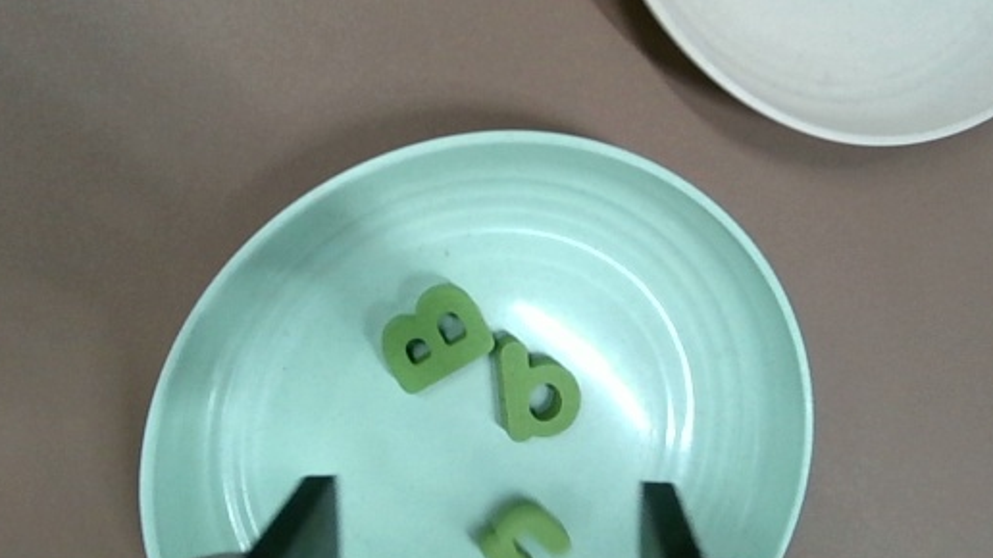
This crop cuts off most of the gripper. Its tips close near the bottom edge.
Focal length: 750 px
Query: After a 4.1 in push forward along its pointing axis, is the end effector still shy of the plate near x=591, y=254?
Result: no
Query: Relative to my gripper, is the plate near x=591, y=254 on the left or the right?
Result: right
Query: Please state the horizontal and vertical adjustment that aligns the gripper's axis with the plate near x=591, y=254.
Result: 1.1 in right; 2.2 in up
